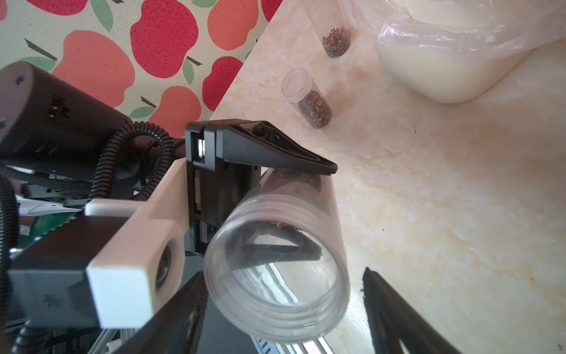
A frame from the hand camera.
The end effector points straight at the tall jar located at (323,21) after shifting 0.07 m to the right and 0.16 m up.
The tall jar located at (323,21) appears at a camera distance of 0.37 m.
